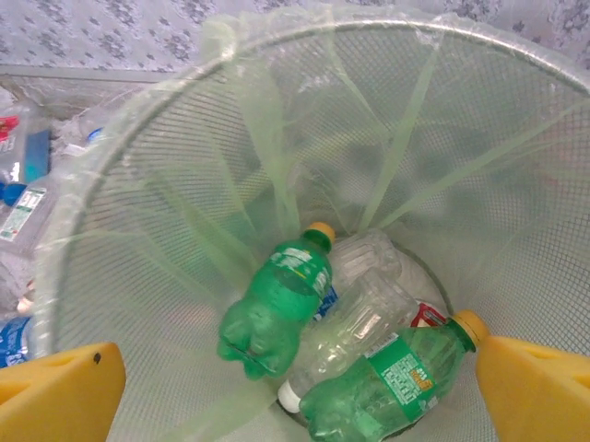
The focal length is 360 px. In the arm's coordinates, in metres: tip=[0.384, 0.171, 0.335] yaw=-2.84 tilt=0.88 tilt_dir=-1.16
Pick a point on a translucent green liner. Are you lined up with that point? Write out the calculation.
Translucent green liner: at (277, 120)
Where the gripper would land if it went straight down: (338, 377)
Offset right in the image ≈ -0.024 m
Offset up in the image ≈ 0.153 m
Image right, in the arm's axes = (cos(yaw), sin(yaw)) = (cos(-2.84), sin(-2.84)) = (-0.955, -0.297)
Image up, in the arm's axes = (-sin(yaw), cos(yaw)) = (0.297, -0.955)
Move = offset right · image right + offset up · image up = -0.024 · (-0.955, -0.297) + 0.153 · (0.297, -0.955) = (0.068, -0.139) m
Goal = tip + move = (0.384, 0.171) + (0.068, -0.139) = (0.452, 0.032) m
Length of the move = √(0.068² + (-0.139)²) = 0.155 m
Lined up (within 0.02 m)? 0.155 ≥ 0.02, so no
